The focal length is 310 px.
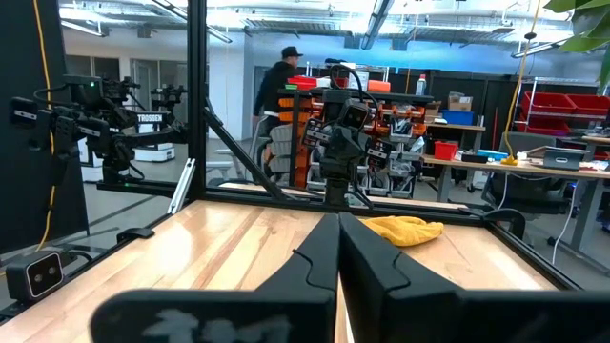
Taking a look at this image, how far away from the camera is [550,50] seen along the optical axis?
4.375m

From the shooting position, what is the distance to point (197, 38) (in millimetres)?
705

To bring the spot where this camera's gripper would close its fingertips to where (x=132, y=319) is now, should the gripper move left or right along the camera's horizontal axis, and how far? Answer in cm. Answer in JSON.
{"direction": "left", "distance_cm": 3.1}

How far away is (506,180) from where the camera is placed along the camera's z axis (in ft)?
7.879

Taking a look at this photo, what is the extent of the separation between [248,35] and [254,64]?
1.530 feet

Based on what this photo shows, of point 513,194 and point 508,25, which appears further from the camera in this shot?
point 508,25

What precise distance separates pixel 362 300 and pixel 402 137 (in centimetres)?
223.7

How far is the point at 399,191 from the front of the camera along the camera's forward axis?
2.276 m

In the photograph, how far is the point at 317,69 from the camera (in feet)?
15.276

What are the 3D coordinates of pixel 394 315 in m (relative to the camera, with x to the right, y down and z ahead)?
(0.016, 0.025, 0.055)

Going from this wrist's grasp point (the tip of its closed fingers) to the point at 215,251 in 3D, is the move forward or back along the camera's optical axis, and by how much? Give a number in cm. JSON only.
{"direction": "forward", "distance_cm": 43.1}

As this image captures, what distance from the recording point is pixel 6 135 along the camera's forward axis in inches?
72.18

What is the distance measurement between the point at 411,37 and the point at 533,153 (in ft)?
10.251

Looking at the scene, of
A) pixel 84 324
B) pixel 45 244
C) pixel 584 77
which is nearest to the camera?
pixel 84 324

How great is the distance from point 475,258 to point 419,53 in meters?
4.939

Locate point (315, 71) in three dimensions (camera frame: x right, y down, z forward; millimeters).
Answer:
(146, -1571, 4788)

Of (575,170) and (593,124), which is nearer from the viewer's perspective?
(575,170)

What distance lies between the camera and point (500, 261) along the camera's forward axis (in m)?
0.573

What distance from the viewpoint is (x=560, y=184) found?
2486 mm

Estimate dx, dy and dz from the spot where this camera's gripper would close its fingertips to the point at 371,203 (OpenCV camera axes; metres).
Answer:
(0.152, 0.056, 0.656)

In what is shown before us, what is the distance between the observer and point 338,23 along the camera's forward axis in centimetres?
490.4

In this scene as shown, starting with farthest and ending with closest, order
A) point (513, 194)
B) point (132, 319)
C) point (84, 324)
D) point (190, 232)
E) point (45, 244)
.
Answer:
point (513, 194), point (45, 244), point (190, 232), point (84, 324), point (132, 319)

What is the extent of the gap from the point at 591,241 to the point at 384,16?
377.6 centimetres

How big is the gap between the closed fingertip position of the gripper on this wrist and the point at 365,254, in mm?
37

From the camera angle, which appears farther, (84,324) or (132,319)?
(84,324)

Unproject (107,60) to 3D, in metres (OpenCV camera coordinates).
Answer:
(-3.167, -1.802, 4.891)

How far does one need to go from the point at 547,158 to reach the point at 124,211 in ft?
11.409
